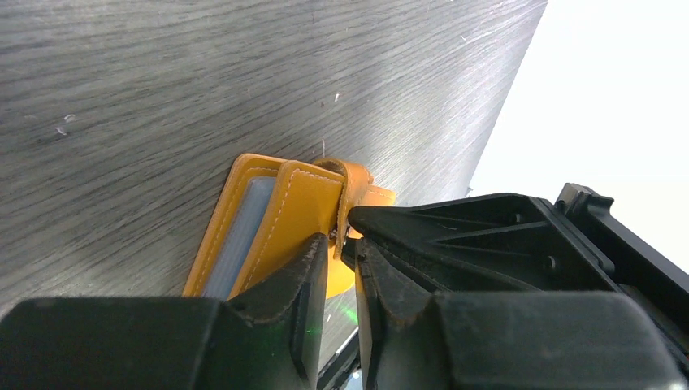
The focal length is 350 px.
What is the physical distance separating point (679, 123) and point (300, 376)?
508mm

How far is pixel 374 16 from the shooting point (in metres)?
0.136

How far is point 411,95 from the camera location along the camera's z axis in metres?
0.202

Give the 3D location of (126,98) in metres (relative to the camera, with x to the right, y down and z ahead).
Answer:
(-0.048, -0.022, 0.077)

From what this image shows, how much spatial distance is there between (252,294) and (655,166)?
0.525 metres

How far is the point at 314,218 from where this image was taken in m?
0.131

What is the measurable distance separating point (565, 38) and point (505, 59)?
0.401ft

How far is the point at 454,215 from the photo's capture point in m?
0.159

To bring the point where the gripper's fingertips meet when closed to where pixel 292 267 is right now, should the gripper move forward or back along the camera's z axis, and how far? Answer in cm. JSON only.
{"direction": "back", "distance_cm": 4.8}

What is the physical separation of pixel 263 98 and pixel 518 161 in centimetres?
49.5

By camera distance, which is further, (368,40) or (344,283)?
(344,283)

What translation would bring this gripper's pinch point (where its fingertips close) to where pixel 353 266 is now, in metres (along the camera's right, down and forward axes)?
(0.007, 0.014, 0.009)

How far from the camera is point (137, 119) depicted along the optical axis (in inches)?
3.18

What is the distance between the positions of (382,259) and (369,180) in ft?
0.209

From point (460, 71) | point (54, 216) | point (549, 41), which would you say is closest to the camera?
point (54, 216)

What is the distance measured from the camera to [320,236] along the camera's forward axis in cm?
13.6

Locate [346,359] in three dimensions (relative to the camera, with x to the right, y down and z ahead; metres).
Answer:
(0.003, 0.176, 0.380)

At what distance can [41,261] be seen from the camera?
0.258 ft

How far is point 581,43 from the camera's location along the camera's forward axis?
0.400 meters

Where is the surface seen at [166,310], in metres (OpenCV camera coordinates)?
(-0.017, 0.011, 0.033)

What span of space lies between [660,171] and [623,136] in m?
0.060

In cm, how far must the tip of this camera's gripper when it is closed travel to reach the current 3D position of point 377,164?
7.5

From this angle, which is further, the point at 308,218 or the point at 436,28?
the point at 436,28

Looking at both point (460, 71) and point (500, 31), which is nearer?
point (460, 71)

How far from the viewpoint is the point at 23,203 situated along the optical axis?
0.070 meters

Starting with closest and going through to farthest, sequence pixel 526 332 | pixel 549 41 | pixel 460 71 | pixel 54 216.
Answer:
pixel 526 332, pixel 54 216, pixel 460 71, pixel 549 41

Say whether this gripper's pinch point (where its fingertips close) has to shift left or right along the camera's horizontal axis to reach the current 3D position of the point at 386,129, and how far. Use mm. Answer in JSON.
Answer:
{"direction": "right", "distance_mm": 26}
